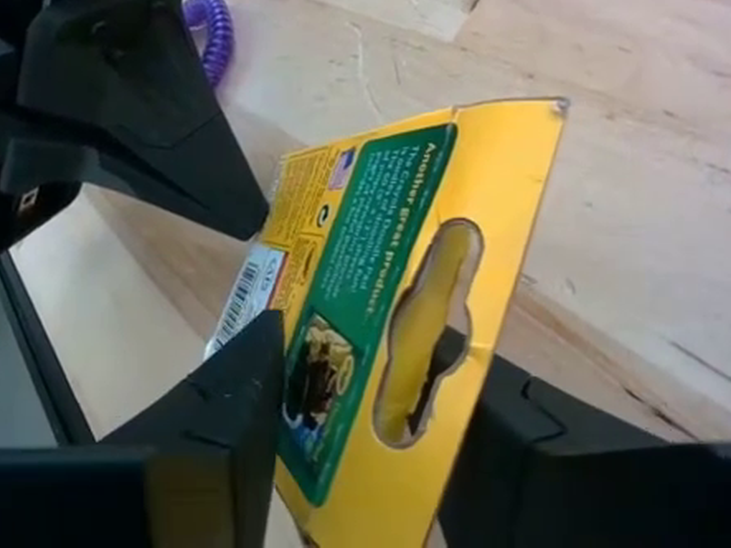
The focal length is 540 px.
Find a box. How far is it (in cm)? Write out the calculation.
Pixel: (388, 250)
Endpoints: (293, 513), (433, 113)
Apparent span = sqrt((433 - 293)^2 + (513 - 113)^2) = 424 px
Real span ≈ 6.8 cm
Distance = focal length * real span / apparent span = 540 * 6.8 / 424 = 8.7 cm
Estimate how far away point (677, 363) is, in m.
0.10
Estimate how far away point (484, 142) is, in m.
0.07
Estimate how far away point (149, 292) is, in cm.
21.4
